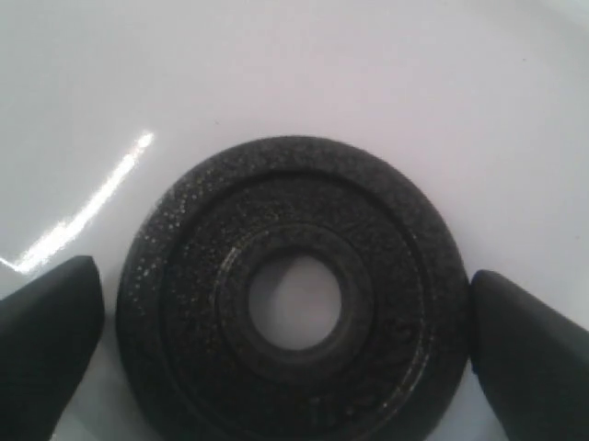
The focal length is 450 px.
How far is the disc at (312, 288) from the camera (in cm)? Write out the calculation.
Physical span ~ 7.9 cm
Endpoints: (120, 288), (466, 288)
Span in pixels = 466 - 120 = 346 px
Distance from the camera = focal length * physical span / span in pixels = 450 * 7.9 / 346 = 10.3 cm
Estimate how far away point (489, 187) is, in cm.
13.3
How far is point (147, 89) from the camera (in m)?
0.139
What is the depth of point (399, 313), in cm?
10.5
